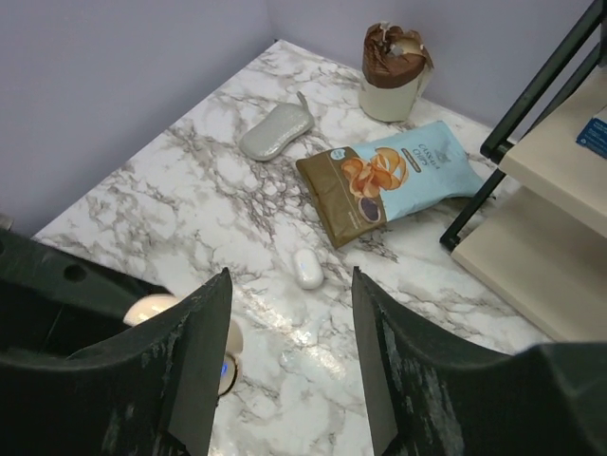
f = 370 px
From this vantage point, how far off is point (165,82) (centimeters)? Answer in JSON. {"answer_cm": 76.5}
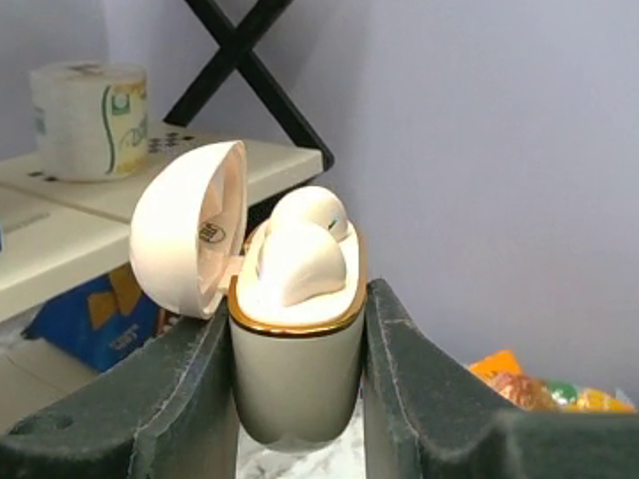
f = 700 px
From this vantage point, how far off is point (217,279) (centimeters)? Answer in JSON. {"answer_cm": 12.2}
